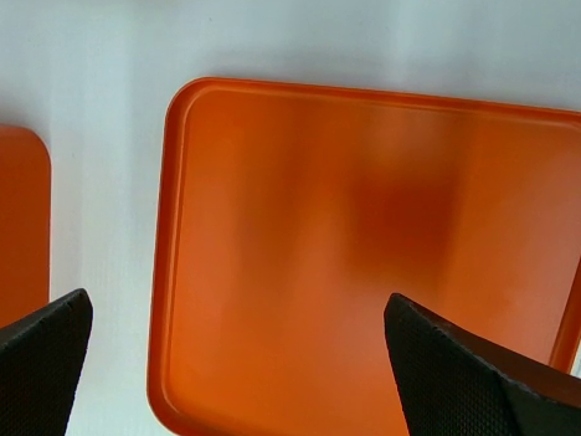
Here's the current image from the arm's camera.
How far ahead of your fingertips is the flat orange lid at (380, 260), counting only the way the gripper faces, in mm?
50mm.
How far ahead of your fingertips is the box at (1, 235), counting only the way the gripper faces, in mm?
81mm.
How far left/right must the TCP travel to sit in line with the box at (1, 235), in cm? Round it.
Left: 12cm.
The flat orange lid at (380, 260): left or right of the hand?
Right.
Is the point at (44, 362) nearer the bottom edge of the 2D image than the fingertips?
Yes.
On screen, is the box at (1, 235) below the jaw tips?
No.
